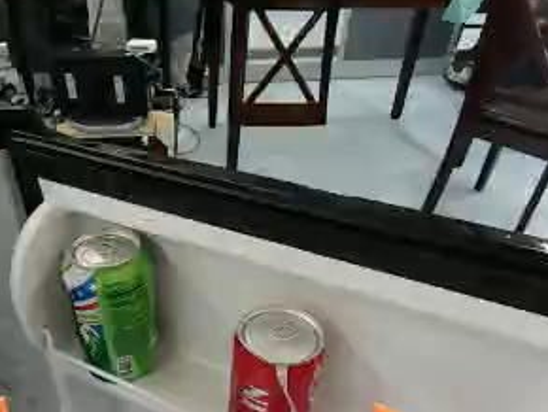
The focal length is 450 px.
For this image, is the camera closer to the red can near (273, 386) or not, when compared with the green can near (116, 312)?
Yes

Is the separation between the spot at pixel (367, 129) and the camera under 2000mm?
No

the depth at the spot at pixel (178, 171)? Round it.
30cm

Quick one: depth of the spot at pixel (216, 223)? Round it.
30cm

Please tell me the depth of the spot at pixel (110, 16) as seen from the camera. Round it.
181cm

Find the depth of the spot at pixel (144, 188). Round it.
31cm

